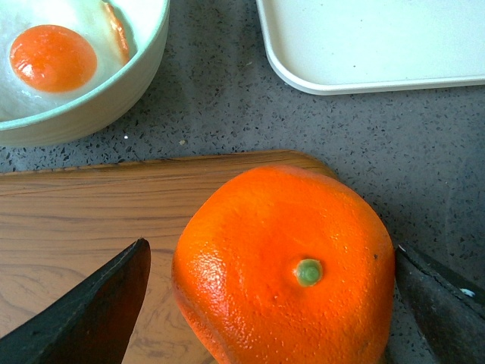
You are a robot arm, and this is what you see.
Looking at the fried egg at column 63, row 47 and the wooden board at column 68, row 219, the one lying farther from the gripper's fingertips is the fried egg.
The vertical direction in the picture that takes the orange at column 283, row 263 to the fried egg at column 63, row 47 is up.
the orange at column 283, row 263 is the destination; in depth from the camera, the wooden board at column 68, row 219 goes closer
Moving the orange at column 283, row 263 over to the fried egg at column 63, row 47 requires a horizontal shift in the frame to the left.
